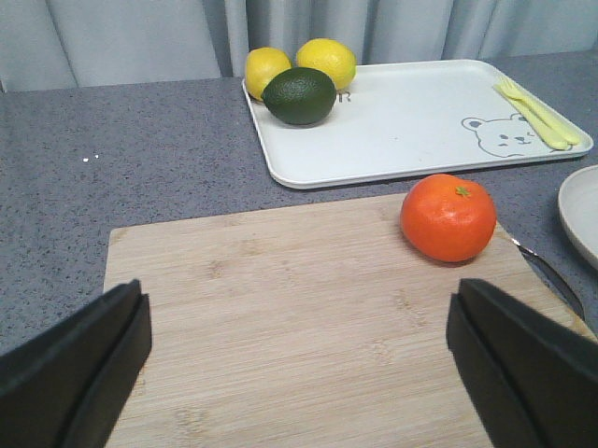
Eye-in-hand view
To get the dark green fruit at (300, 95) sharp after focusing on the orange at (447, 219), would the focus have to move closer in?
(A) no
(B) yes
A

Suppose a leash fixed at the camera lets a toy go as far as the yellow lemon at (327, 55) at most. Could the toy get to the orange at (447, 219)?
(A) no
(B) yes
B

Taking x as the pixel column, increasing rightward, which object would argmin over x return: the orange at (447, 219) or the yellow lemon?
(A) the yellow lemon
(B) the orange
A

If a tape measure were stretched from the yellow lemon to the orange at (447, 219), which way would it unroll in the image, right or left?
(A) left
(B) right
B

